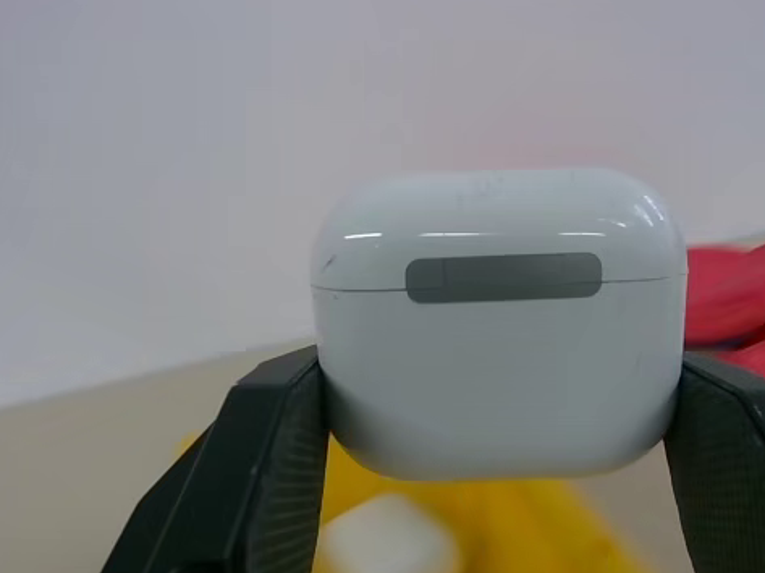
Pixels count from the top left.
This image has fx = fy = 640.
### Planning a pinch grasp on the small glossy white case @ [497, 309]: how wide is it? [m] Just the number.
0.049

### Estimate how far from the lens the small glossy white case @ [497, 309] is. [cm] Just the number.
8.3

